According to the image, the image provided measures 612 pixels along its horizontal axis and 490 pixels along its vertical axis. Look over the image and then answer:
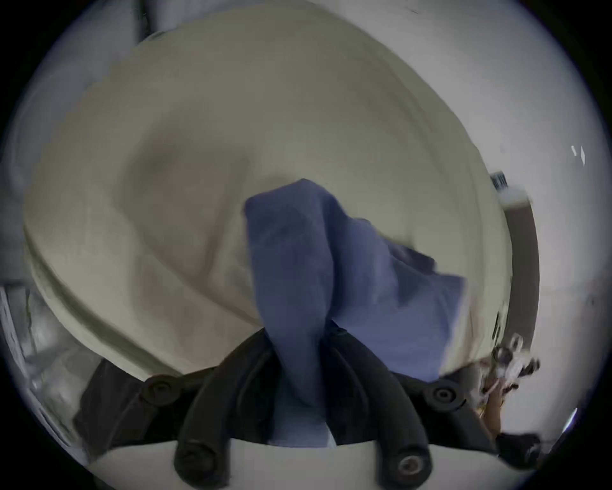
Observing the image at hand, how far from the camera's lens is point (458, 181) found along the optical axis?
0.996 ft
